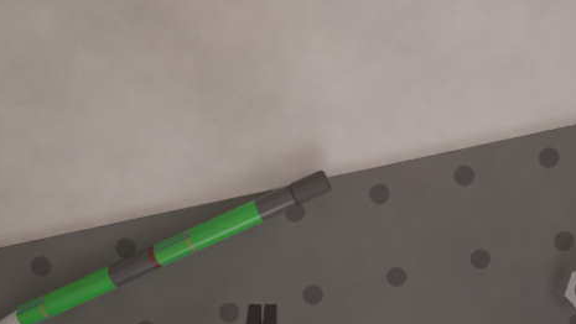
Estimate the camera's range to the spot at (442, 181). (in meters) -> 0.196
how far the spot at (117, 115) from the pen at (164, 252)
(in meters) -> 0.056
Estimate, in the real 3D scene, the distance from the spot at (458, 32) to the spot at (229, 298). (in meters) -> 0.137
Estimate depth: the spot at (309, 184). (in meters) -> 0.188
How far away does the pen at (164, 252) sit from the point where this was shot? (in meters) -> 0.191
